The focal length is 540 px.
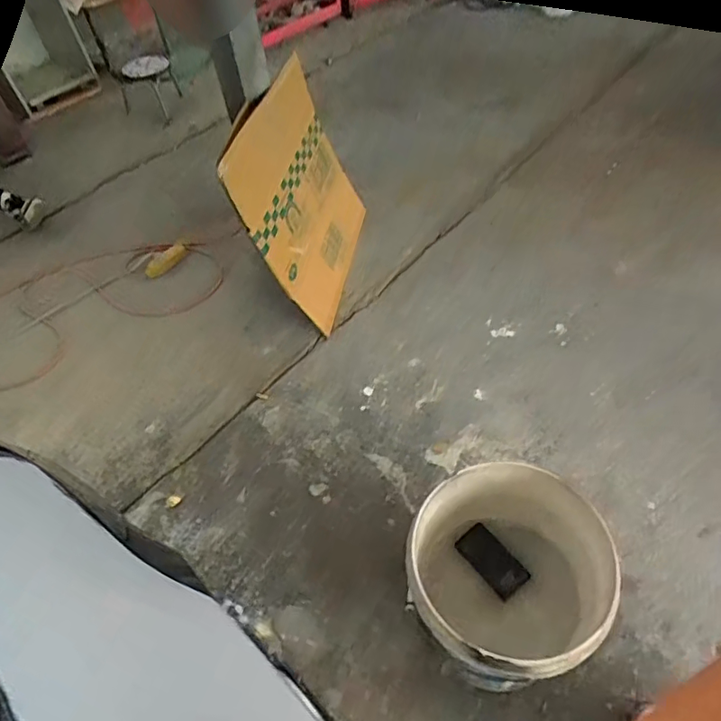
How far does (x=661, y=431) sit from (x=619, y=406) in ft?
0.356

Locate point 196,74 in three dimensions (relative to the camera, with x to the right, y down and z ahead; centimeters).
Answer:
(-68.0, -118.9, 225.1)

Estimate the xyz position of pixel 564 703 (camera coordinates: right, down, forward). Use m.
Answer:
(0.370, 0.622, 0.982)

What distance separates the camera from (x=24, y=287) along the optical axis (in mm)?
1681

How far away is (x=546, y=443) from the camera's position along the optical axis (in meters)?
1.318

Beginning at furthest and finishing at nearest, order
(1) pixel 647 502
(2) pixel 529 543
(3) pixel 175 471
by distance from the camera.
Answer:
(3) pixel 175 471, (1) pixel 647 502, (2) pixel 529 543

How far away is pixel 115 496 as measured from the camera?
4.241 feet

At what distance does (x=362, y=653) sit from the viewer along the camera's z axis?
1.060 m

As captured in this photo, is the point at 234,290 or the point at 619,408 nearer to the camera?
the point at 619,408

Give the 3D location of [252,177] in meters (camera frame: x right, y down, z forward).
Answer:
(-0.252, -0.430, 1.269)

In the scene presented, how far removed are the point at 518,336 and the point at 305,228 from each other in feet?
2.163

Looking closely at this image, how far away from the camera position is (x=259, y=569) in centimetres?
113.6

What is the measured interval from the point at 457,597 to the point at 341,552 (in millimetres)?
301

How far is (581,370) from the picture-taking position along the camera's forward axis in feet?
4.658

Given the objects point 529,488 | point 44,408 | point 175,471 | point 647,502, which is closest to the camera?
point 529,488

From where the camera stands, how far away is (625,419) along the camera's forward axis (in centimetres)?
133.4

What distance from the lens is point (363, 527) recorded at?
1208mm

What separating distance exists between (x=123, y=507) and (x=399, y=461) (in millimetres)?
665

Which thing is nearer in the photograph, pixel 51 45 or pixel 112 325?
pixel 112 325

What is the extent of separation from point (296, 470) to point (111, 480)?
44.5 cm

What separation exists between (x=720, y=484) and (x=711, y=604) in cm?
27.3

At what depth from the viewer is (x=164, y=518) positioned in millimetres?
1256

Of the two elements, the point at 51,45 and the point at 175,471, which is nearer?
the point at 175,471
